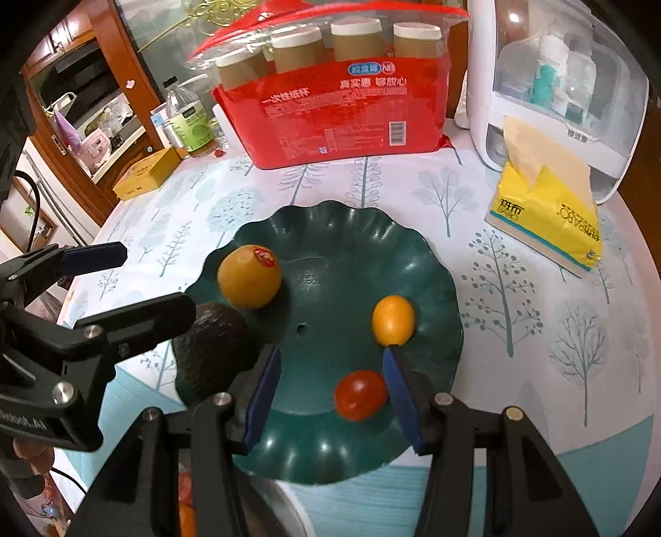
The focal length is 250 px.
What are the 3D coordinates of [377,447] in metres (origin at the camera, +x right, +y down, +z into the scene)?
(0.030, 0.105, 0.136)

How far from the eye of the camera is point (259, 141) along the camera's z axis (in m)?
0.285

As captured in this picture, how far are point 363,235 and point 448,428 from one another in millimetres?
188

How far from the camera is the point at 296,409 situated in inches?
6.74

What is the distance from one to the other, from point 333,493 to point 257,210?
30.6cm

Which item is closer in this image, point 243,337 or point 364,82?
point 243,337

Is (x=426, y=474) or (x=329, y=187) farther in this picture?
(x=329, y=187)

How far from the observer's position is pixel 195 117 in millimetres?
360

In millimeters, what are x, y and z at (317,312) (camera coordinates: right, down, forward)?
(-12, 23, 206)

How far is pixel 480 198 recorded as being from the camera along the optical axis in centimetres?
24.5

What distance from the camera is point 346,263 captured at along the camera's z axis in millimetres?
223

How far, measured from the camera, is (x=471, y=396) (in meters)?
0.155

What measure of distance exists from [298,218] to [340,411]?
0.180 m

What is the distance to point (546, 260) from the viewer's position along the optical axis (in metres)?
0.191

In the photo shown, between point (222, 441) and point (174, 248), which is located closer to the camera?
point (222, 441)

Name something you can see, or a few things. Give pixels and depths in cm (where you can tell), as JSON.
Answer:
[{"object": "dark green wavy plate", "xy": [438, 289], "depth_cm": 17.7}, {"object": "red cherry tomato", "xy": [360, 395], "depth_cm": 14.5}, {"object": "red sticker", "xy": [264, 257], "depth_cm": 19.7}, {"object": "dark avocado", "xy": [213, 343], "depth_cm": 15.7}, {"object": "small orange kumquat", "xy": [393, 320], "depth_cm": 16.5}, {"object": "white dispenser", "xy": [558, 83]}]

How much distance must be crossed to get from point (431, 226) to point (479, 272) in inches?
2.67

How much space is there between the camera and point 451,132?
32.5 cm
